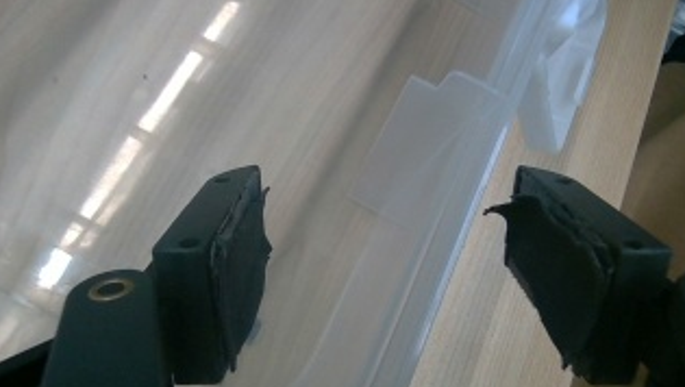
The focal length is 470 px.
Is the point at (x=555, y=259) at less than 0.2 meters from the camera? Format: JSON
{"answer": true}

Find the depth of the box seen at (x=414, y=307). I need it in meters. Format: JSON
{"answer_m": 0.187}

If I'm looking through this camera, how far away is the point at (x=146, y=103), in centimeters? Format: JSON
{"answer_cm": 19.6}

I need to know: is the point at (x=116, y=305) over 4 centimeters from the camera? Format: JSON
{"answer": true}

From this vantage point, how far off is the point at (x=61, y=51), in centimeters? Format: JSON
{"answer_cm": 19.7}

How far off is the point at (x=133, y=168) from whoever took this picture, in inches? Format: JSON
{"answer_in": 7.4}

